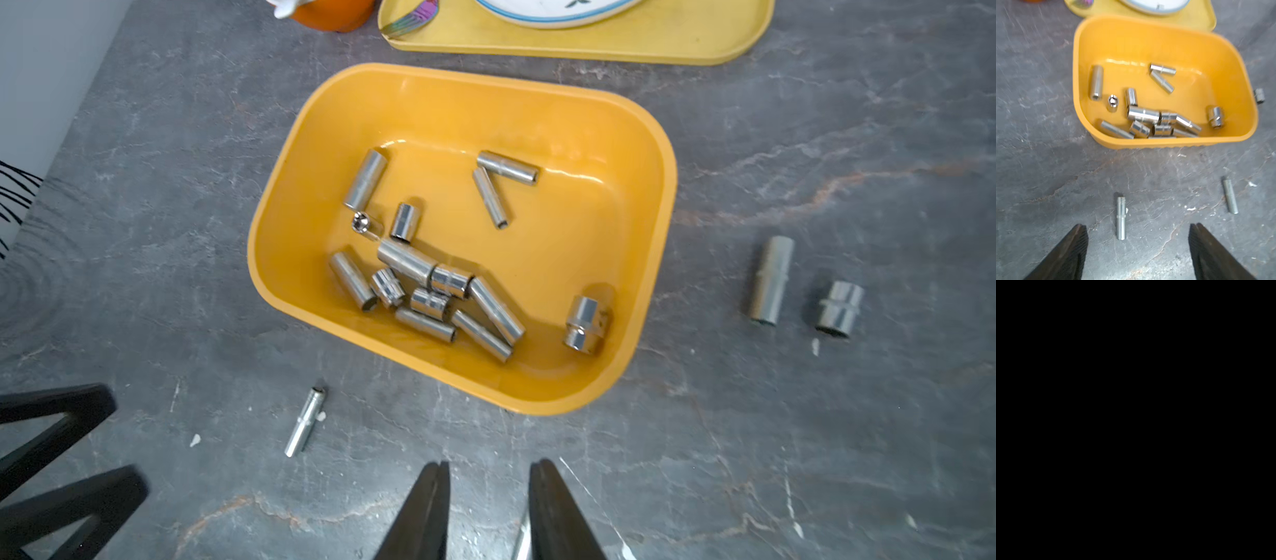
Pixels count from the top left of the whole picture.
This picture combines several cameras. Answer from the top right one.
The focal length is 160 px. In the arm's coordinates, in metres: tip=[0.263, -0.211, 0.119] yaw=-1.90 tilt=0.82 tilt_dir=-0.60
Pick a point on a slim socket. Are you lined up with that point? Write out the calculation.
Slim socket: at (1121, 218)
Spot straight below the gripper: (1113, 212)
Gap right in the image ≈ 0.009 m
Gap up in the image ≈ -0.007 m
Image right, in the arm's axes = (cos(yaw), sin(yaw)) = (cos(-1.90), sin(-1.90)) = (-0.323, -0.946)
Image up, in the arm's axes = (-sin(yaw), cos(yaw)) = (0.946, -0.323)
Move = gap right × image right + gap up × image up = 0.009 × (-0.323, -0.946) + (-0.007) × (0.946, -0.323) = (-0.010, -0.006) m
Target = tip + move = (0.263, -0.211) + (-0.010, -0.006) = (0.253, -0.217) m
Distance to move = √((-0.010)² + (-0.006)²) = 0.012 m
Lined up (within 0.02 m)? 0.012 < 0.02, so yes
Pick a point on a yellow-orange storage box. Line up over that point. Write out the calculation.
Yellow-orange storage box: at (1133, 36)
Spot straight below the gripper: (1113, 212)
Gap right in the image ≈ 0.013 m
Gap up in the image ≈ 0.223 m
Image right, in the arm's axes = (cos(yaw), sin(yaw)) = (cos(-1.90), sin(-1.90)) = (-0.323, -0.946)
Image up, in the arm's axes = (-sin(yaw), cos(yaw)) = (0.946, -0.323)
Move = gap right × image right + gap up × image up = 0.013 × (-0.323, -0.946) + 0.223 × (0.946, -0.323) = (0.207, -0.084) m
Target = tip + move = (0.263, -0.211) + (0.207, -0.084) = (0.470, -0.295) m
Distance to move = √(0.207² + (-0.084)²) = 0.223 m
Lined up before moving (within 0.02 m)? 0.223 ≥ 0.02, so no
